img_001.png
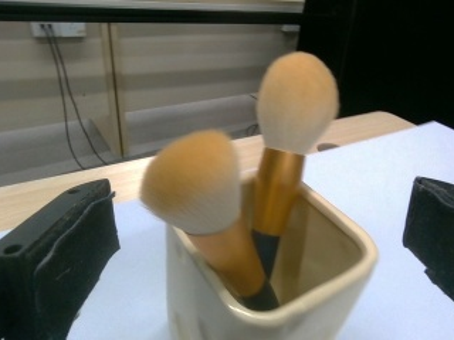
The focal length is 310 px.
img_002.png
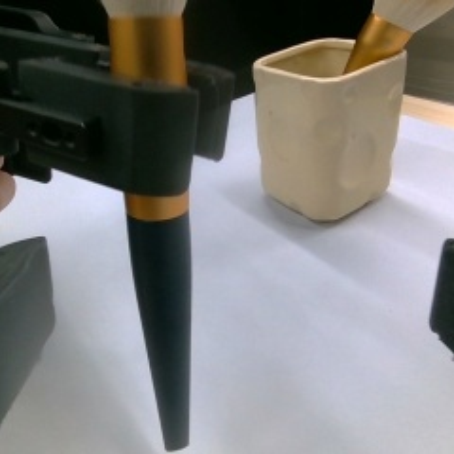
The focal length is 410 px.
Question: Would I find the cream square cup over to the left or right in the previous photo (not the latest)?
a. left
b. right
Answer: b

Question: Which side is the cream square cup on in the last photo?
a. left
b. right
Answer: b

